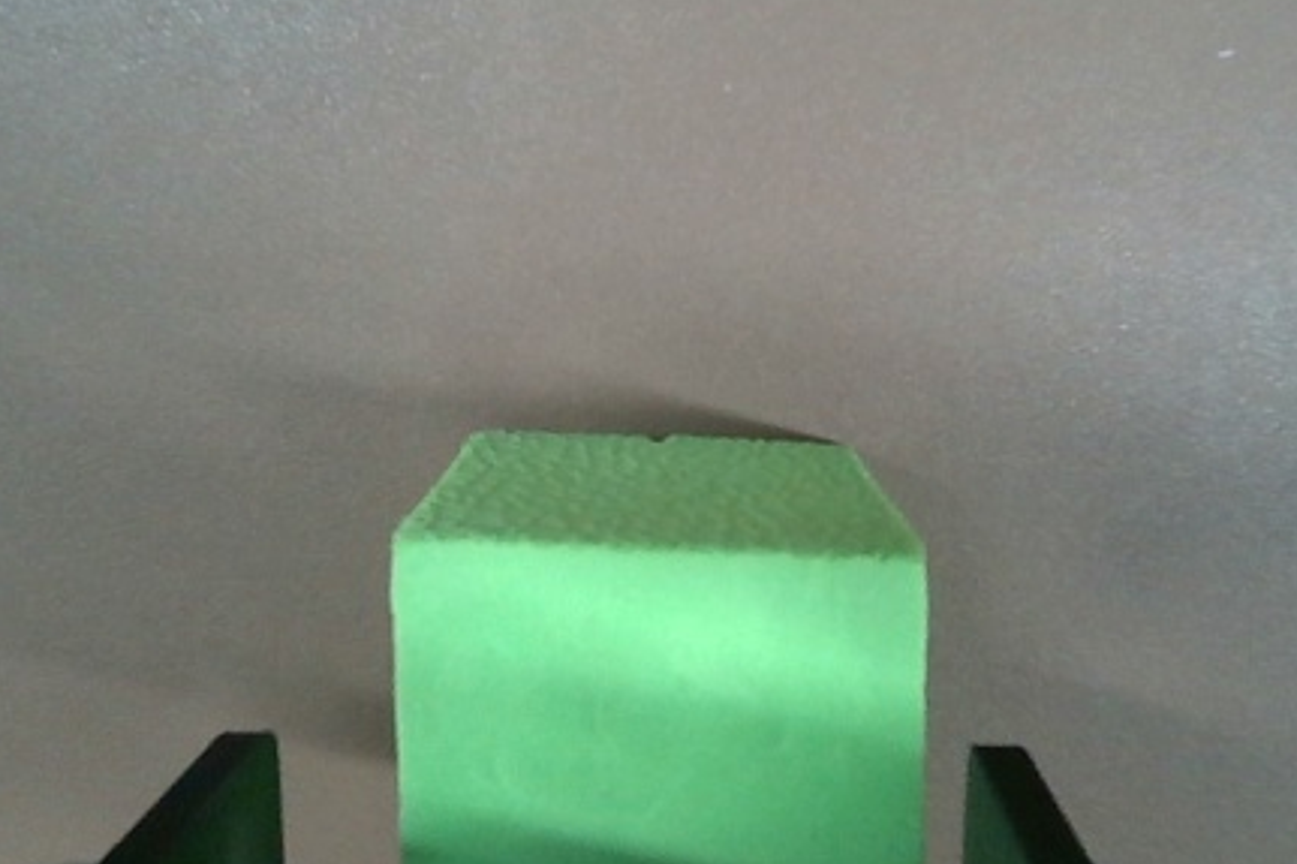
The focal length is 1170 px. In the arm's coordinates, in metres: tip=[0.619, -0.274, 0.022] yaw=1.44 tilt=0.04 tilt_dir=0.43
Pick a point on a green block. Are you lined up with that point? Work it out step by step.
Green block: pixel (657, 787)
Going straight down, the gripper lands at: (625, 803)
Gap right in the picture ≈ 0.005 m
Gap up in the picture ≈ 0.019 m
Picture right, in the arm's axes = (cos(yaw), sin(yaw)) = (cos(1.44), sin(1.44)) = (0.130, 0.991)
Picture up, in the arm's axes = (-sin(yaw), cos(yaw)) = (-0.991, 0.130)
Move = gap right × picture right + gap up × picture up = 0.005 × (0.130, 0.991) + 0.019 × (-0.991, 0.130) = (-0.018, 0.007) m
Goal = tip + move = (0.619, -0.274) + (-0.018, 0.007) = (0.601, -0.267) m
Length of the move = √((-0.018)² + 0.007²) = 0.019 m
Lined up (within 0.02 m)? 0.019 < 0.02, so yes
